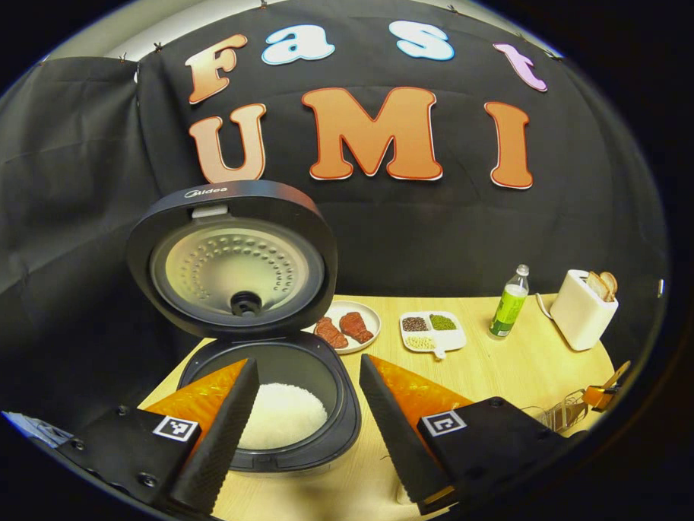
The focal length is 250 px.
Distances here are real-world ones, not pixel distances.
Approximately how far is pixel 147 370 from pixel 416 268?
114.8 centimetres

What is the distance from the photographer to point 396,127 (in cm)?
52.4

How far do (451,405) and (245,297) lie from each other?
26.8 centimetres

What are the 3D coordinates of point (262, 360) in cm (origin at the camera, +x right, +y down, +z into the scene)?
(-12.6, 18.2, 33.6)

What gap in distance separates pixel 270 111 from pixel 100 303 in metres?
0.869

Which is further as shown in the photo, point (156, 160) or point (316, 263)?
point (156, 160)

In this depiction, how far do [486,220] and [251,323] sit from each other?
2.153 ft

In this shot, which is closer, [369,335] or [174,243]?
[174,243]

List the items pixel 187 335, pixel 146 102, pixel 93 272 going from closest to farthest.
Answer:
pixel 93 272
pixel 146 102
pixel 187 335

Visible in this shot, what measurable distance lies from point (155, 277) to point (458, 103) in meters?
0.782

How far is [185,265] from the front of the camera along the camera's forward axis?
226mm

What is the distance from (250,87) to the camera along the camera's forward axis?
51.9 cm

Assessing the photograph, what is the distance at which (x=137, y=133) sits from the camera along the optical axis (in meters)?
0.556

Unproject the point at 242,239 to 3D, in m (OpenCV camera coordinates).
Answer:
(-0.100, -0.024, 0.218)

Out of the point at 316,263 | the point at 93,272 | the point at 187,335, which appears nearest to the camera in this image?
the point at 316,263

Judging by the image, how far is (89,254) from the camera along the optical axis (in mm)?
400

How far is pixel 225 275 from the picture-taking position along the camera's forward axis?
0.257 meters

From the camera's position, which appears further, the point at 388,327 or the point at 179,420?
the point at 388,327

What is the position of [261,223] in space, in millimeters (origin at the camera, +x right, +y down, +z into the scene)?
(-72, -37, 197)

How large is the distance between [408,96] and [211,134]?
0.631 metres

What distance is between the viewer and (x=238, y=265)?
0.249 m

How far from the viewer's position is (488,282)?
2.202 ft

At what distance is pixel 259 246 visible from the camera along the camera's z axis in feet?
0.754
